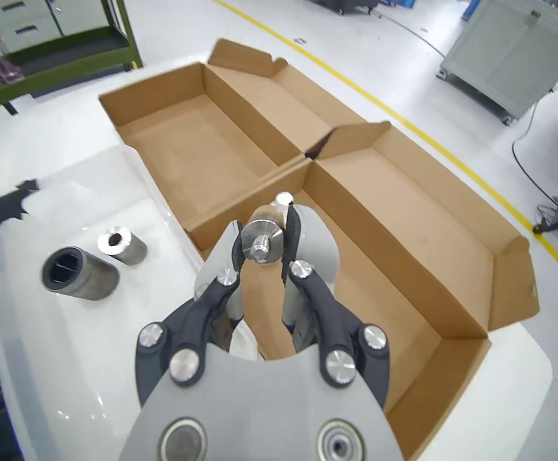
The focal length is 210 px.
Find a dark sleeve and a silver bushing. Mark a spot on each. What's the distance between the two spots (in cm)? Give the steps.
Dark sleeve: pixel (79, 280), depth ≈ 21.5 cm
Silver bushing: pixel (122, 248), depth ≈ 25.1 cm
Gap across the image ≈ 3.8 cm
Depth gap = 25.1 − 21.5 = 3.6 cm
Total distance = √(gap across the image² + depth gap²) = √(3.8² + 3.6²) = 5.2 cm
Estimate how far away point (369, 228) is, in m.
0.293
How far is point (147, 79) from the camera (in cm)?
37.8
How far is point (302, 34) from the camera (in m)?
2.067
